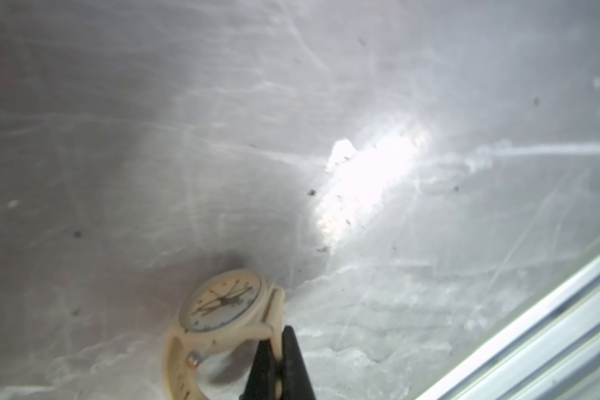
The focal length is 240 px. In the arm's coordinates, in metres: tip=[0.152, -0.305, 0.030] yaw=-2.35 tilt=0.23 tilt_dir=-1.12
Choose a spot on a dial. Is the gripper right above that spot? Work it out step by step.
Dial: at (221, 303)
Where the gripper would land: (277, 310)
Offset right in the image ≈ -0.023 m
Offset up in the image ≈ 0.014 m
Image right, in the arm's axes = (cos(yaw), sin(yaw)) = (cos(-2.35), sin(-2.35)) = (-0.703, -0.711)
Image up, in the arm's axes = (-sin(yaw), cos(yaw)) = (0.711, -0.703)
Move = offset right × image right + offset up × image up = -0.023 × (-0.703, -0.711) + 0.014 × (0.711, -0.703) = (0.026, 0.007) m
New position = tip + move = (0.152, -0.305) + (0.026, 0.007) = (0.178, -0.298) m
Distance to move = √(0.026² + 0.007²) = 0.027 m
Lined up (within 0.02 m)? 0.027 ≥ 0.02, so no
